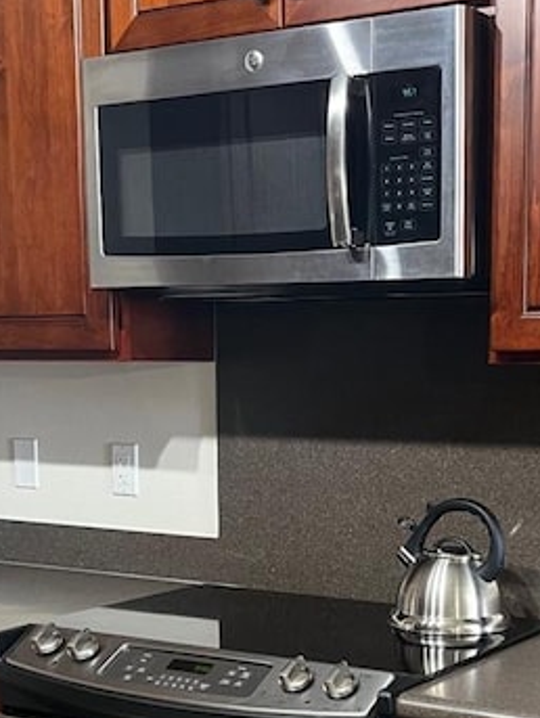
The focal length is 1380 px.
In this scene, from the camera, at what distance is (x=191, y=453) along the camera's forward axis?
2.98m

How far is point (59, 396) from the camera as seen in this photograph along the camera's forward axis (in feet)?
10.6

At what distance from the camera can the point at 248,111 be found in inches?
94.9

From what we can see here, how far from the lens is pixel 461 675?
6.80 feet

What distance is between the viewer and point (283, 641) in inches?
90.4

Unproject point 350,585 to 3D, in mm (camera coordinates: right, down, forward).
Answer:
(159, 447, 2701)

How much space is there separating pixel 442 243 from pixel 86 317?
33.1 inches

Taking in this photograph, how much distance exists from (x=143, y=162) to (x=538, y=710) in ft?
4.10

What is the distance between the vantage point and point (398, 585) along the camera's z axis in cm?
261

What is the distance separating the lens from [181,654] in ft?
7.35

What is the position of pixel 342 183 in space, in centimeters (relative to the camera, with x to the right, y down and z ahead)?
(12, -28, 224)

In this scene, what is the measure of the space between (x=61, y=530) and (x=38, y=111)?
97cm

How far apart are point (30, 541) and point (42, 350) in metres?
0.65

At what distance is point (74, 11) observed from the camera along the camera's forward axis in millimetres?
2718

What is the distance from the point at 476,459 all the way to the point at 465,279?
44cm

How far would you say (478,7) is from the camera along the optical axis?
2.21m

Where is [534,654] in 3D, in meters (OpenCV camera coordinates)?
(0.44, 0.49, 2.22)

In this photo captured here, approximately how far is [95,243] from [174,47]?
39 centimetres
